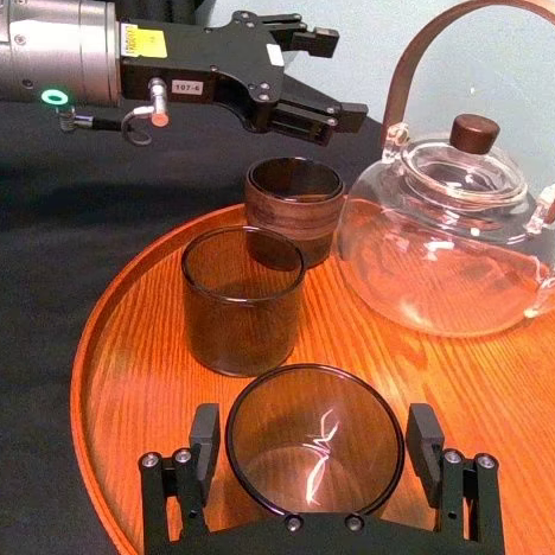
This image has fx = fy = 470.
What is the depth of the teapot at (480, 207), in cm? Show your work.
Actual span ≈ 19.0 cm
Endpoints: (443, 13), (504, 329)
Span in the image = √((504 − 443)² + (329 − 13)²) = 322 px
Distance from the camera = focal length × actual span ÷ span in the image = 470 × 19.0 ÷ 322 = 27.7 cm
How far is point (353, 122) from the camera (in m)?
0.305
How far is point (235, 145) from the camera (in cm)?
51.7
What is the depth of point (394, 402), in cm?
26.0
